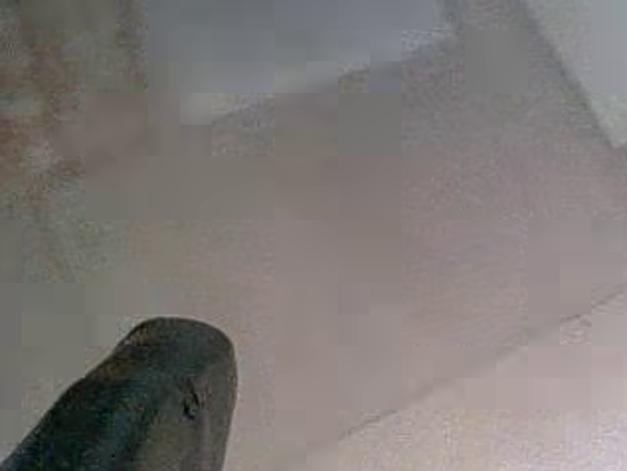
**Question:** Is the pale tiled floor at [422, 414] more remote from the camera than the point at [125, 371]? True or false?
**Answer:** true

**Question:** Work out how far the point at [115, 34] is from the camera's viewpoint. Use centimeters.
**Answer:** approx. 79.7 cm

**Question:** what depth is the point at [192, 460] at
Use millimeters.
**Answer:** approx. 85 mm

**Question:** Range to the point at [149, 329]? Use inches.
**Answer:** approx. 3.8 in

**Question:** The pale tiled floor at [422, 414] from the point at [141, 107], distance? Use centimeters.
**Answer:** approx. 37.5 cm

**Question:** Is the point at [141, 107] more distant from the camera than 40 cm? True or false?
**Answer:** true

